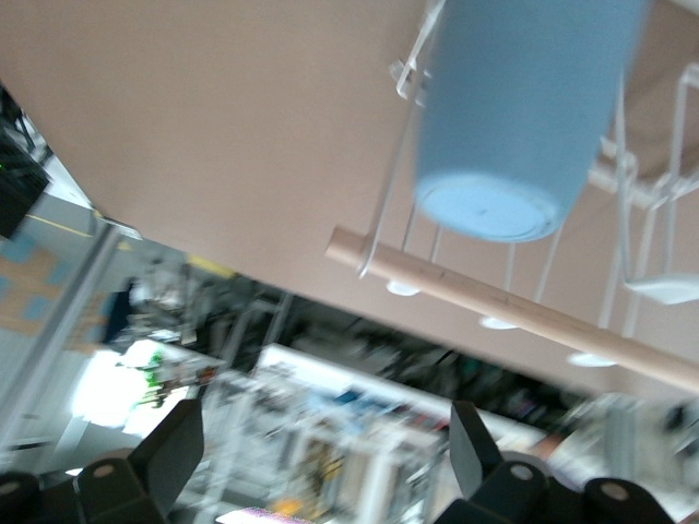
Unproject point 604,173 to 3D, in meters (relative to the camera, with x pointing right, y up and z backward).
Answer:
(0.201, 0.075, -0.335)

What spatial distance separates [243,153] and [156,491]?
40.2 centimetres

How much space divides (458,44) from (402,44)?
16.3cm

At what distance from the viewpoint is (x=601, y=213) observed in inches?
15.04

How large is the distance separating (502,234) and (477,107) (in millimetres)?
50

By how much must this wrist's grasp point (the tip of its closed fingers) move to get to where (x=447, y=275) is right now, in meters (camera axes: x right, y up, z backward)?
(0.053, 0.058, -0.025)

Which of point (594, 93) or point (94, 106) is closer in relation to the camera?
point (594, 93)

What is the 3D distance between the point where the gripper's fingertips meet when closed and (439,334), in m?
0.706

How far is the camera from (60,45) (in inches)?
15.46

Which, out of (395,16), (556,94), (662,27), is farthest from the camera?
(395,16)

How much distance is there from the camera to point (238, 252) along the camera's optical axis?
751mm

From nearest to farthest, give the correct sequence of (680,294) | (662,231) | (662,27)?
(680,294) → (662,27) → (662,231)

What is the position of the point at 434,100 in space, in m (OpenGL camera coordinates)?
(0.028, 0.058, -0.147)

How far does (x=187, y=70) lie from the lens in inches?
14.70

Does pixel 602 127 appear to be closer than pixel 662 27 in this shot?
Yes

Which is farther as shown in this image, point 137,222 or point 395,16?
point 137,222

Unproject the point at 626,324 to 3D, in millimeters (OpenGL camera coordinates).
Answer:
(346, -74, -531)

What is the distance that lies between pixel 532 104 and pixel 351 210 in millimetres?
385

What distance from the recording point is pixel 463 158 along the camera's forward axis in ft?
0.433

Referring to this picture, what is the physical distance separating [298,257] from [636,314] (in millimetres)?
482

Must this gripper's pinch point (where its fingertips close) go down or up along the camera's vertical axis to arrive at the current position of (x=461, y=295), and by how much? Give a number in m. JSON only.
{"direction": "up", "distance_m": 0.049}

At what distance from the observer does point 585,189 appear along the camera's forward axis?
361 millimetres

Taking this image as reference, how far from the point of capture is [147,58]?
37.3cm

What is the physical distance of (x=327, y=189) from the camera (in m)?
0.483

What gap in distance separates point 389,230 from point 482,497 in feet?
1.458

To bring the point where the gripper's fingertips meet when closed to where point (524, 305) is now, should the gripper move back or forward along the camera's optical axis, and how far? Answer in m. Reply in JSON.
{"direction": "forward", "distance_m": 0.032}

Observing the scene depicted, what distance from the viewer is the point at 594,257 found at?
448 millimetres
